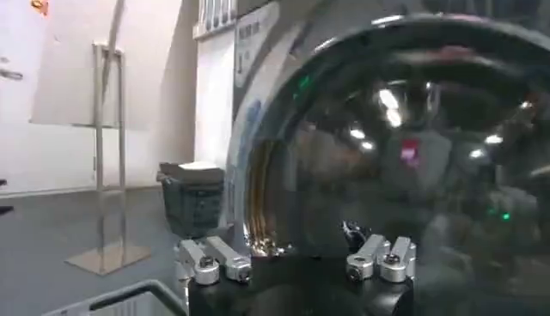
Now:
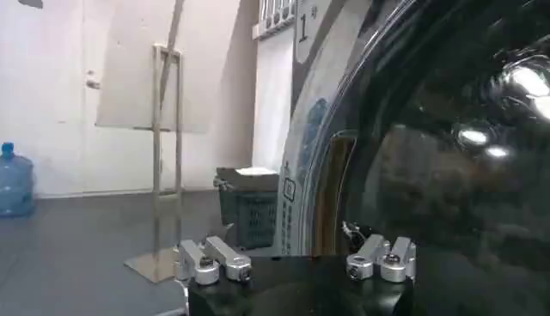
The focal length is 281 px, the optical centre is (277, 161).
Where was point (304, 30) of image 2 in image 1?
[238, 64]
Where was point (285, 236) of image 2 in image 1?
[228, 202]
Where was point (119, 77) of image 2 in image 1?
[57, 74]
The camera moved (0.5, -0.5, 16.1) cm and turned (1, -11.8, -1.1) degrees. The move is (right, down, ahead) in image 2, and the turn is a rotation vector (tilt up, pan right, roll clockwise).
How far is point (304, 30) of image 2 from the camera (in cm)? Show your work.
Same point in image 1: (238, 64)
Lens distortion: small
Corrected for the turn = (238, 64) rotated by (-1, 11.8, 1.1) degrees = (298, 70)
Disparity in y = 70 - 30 = 40 px
Pixels from centre = 70 - 161 = -91 px
Depth = (focal length * move down - pixels from centre * move ahead) / disparity = (281 * (-0.5) - (-91) * 16.1) / 40 = (-140.5 - (-1465.1)) / 40 = 1324.6 / 40 = 33.1 cm
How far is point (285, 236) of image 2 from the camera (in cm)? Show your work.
Same point in image 1: (228, 202)
Lens distortion: small
Corrected for the turn = (228, 202) rotated by (-1, 11.8, 1.1) degrees = (285, 206)
Disparity in y = 206 - 236 = -30 px
Pixels from centre = 206 - 161 = 45 px
Depth = (focal length * move down - pixels from centre * move ahead) / disparity = (281 * (-0.5) - 45 * 16.1) / (-30) = (-140.5 - 724.5) / (-30) = -865 / (-30) = 28.8 cm
